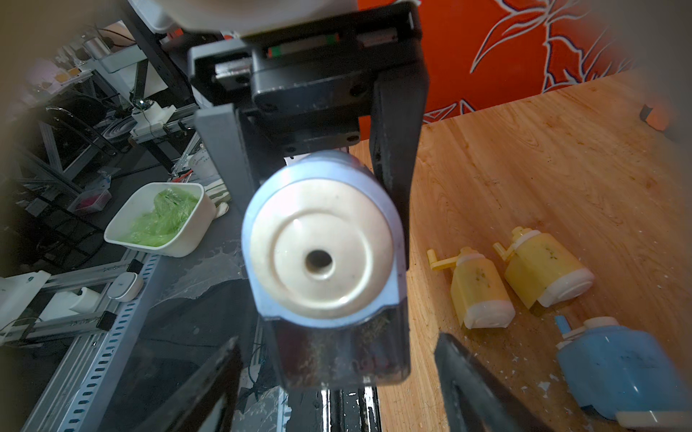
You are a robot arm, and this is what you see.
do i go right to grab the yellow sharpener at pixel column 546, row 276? yep
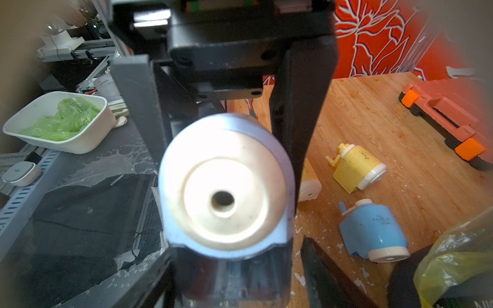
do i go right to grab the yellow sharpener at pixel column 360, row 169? yep
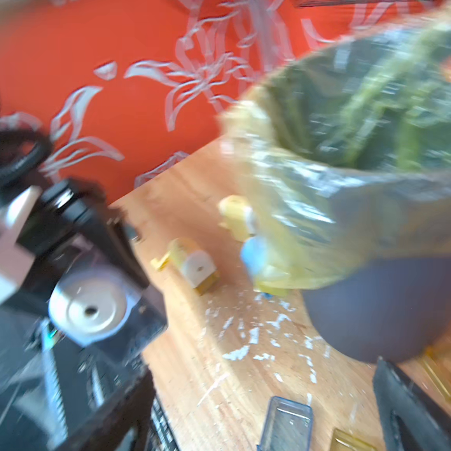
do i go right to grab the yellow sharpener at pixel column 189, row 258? nope
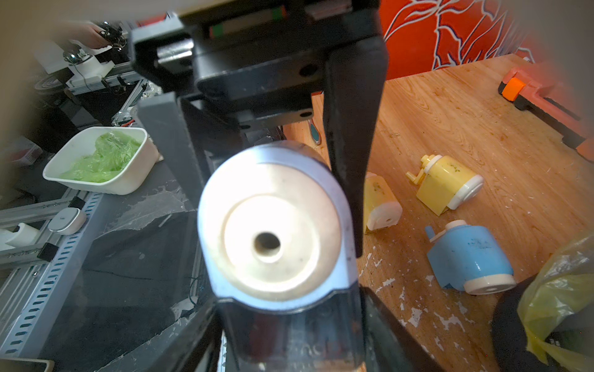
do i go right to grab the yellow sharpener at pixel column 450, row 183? yep
